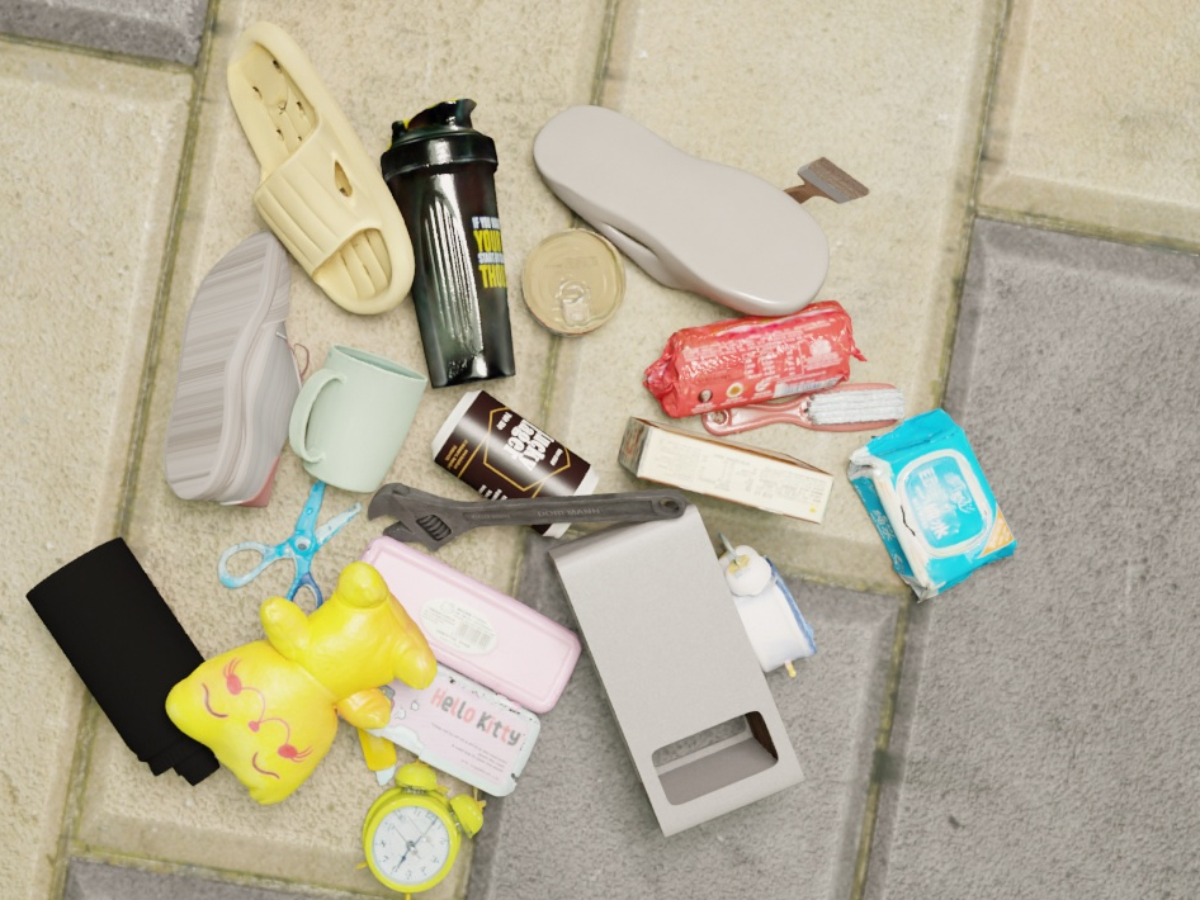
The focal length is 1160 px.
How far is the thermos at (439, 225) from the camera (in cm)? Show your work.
Opposite edges: (426, 108), (489, 380)
Actual size across the view ≈ 22.7 cm
Apparent size = sqrt((489 - 426)^2 + (380 - 108)^2) = 279 px
Depth = focal length * actual size / apparent size = 1160 * 22.7 / 279 = 94.4 cm
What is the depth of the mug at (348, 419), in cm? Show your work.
Opposite edges: (378, 356), (324, 483)
Actual size across the view ≈ 11.1 cm
Apparent size = sqrt((378 - 324)^2 + (483 - 356)^2) = 138 px
Depth = focal length * actual size / apparent size = 1160 * 11.1 / 138 = 93.3 cm
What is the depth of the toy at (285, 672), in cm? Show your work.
Opposite edges: (217, 759), (396, 599)
Actual size across the view ≈ 18.5 cm
Apparent size = sqrt((396 - 217)^2 + (759 - 599)^2) = 240 px
Depth = focal length * actual size / apparent size = 1160 * 18.5 / 240 = 89.4 cm
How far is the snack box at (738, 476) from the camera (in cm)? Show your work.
Opposite edges: (620, 444), (828, 498)
Actual size across the view ≈ 17.0 cm
Apparent size = sqrt((828 - 620)^2 + (498 - 444)^2) = 215 px
Depth = focal length * actual size / apparent size = 1160 * 17.0 / 215 = 91.7 cm
